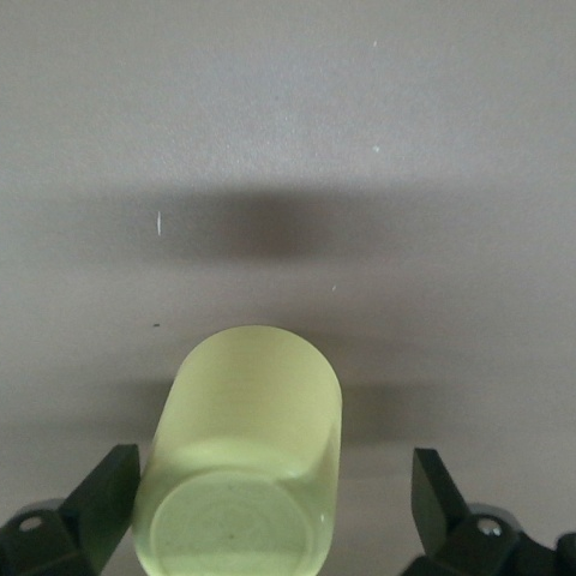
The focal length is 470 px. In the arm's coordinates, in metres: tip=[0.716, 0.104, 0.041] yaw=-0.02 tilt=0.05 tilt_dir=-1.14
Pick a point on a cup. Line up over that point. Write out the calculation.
Cup: at (249, 444)
Spot straight below the gripper: (280, 458)
Offset right in the picture ≈ -0.007 m
Offset up in the picture ≈ 0.022 m
Picture right, in the arm's axes = (cos(yaw), sin(yaw)) = (cos(-0.02), sin(-0.02)) = (1.000, -0.020)
Picture up, in the arm's axes = (-sin(yaw), cos(yaw)) = (0.020, 1.000)
Move = offset right × picture right + offset up × picture up = -0.007 × (1.000, -0.020) + 0.022 × (0.020, 1.000) = (-0.007, 0.022) m
Target = tip + move = (0.716, 0.104) + (-0.007, 0.022) = (0.709, 0.126) m
Length of the move = √((-0.007)² + 0.022²) = 0.023 m
Already lined up (within 0.02 m)? 0.023 ≥ 0.02, so no
